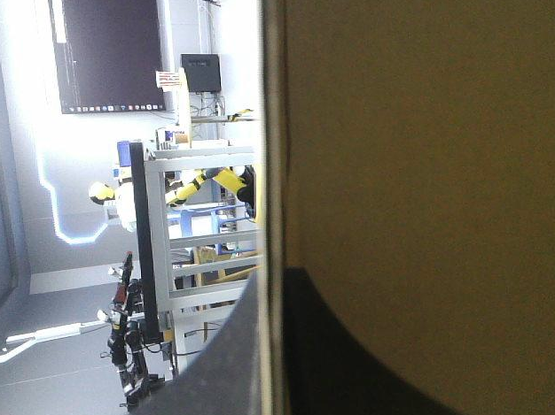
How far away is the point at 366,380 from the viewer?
0.069 metres

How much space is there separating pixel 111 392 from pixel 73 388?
0.322 meters

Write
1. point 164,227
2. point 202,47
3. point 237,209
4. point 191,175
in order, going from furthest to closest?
point 202,47, point 237,209, point 191,175, point 164,227

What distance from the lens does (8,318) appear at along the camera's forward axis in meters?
4.627

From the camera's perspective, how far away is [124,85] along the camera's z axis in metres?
5.126

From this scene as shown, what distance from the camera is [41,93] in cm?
489.0

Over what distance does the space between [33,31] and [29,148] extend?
1.287 meters

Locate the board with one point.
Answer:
(420, 173)

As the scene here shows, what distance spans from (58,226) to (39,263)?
474 mm

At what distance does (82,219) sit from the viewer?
17.058ft

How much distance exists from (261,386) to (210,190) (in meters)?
4.767

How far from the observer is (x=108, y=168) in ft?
17.086

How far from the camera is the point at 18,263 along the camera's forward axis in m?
4.965

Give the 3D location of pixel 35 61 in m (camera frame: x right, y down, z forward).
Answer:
(-2.686, -1.626, 4.822)

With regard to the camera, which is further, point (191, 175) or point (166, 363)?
point (191, 175)

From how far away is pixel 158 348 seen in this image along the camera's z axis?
85.24 inches

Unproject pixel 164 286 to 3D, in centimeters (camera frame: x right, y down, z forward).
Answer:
(-44.5, 31.0, 174.4)

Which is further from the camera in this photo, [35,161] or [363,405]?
[35,161]
